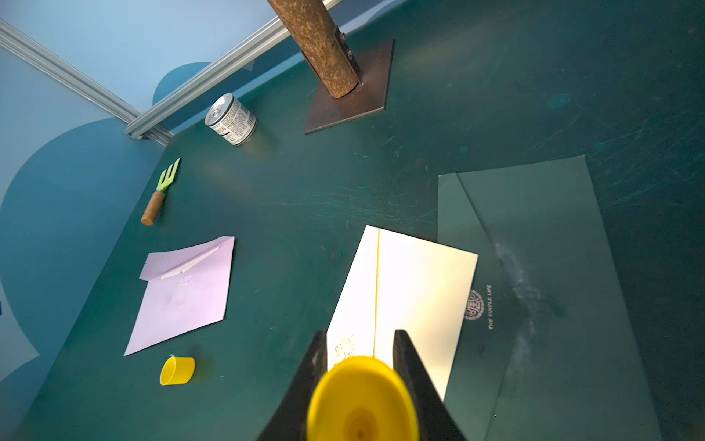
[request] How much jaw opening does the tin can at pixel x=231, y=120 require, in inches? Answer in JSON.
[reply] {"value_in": 3.6}
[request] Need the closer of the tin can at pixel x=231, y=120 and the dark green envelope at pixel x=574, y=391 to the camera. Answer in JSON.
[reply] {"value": "dark green envelope"}
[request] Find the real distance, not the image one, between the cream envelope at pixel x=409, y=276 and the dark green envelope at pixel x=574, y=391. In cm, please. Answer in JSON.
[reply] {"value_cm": 12.0}
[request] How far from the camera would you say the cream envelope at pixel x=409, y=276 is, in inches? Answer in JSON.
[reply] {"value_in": 8.9}
